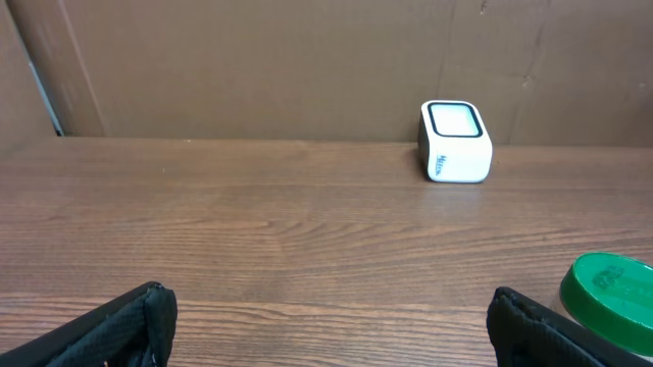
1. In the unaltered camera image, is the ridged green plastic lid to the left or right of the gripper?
right
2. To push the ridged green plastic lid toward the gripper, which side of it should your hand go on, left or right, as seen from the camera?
right
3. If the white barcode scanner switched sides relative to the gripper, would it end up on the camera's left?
yes
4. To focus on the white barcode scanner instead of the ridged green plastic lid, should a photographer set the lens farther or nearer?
farther
